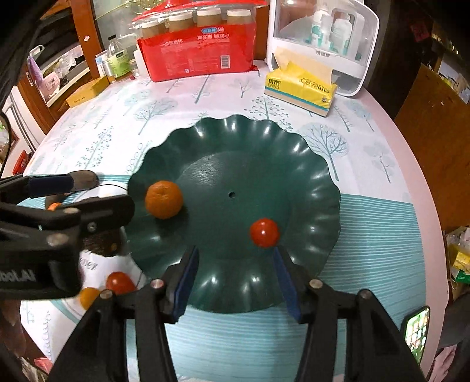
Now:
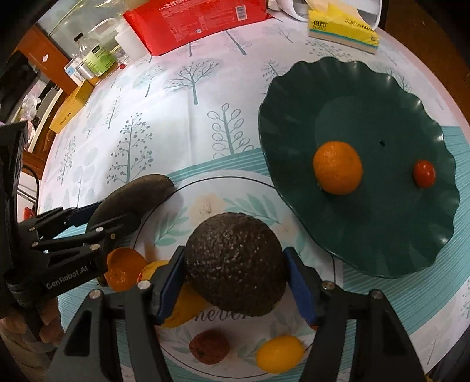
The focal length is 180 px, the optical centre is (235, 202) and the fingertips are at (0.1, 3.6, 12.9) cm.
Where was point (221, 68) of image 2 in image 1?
[171, 111]
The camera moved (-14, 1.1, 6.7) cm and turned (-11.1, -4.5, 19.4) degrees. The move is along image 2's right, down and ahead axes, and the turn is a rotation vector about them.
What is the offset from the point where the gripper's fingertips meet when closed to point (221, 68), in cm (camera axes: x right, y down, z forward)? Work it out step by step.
Match in image 1: (171, 111)
Lens distortion: too large to triangulate
Depth ≈ 20.5 cm
Right of the camera ≈ -2.0 cm
Down from the camera ≈ -19.1 cm
From the fingertips = (right, down, depth) - fingertips = (-2.0, -19.1, 20.5) - (0.1, 3.6, 12.9) = (-2.1, -22.7, 7.6) cm
Would the fingertips close on that exact spot? no
